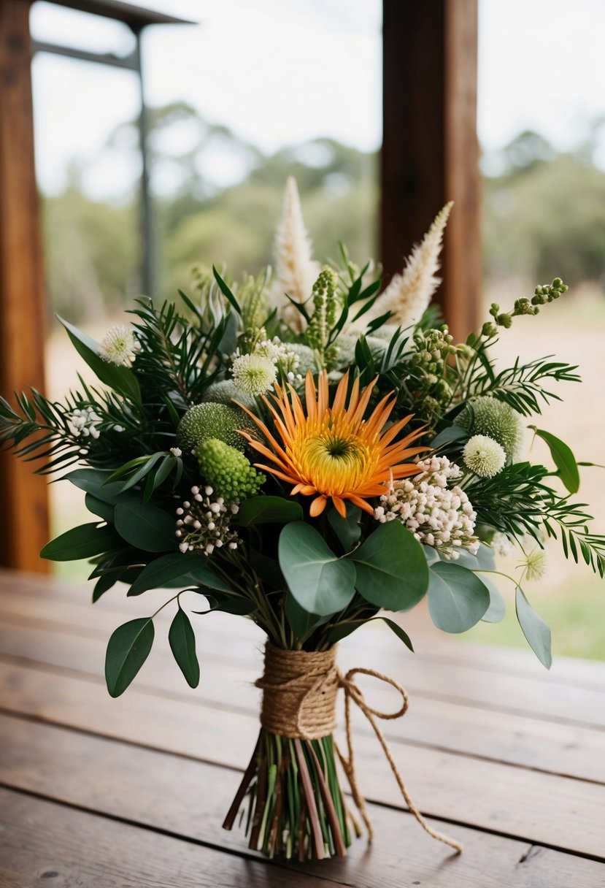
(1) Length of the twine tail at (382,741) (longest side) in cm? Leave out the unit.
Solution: 14.8
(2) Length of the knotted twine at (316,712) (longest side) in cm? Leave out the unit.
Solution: 18.9
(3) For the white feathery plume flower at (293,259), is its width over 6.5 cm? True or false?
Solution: false
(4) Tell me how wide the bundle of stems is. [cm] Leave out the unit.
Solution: 9.5
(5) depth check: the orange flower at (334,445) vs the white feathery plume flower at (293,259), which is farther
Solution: white feathery plume flower
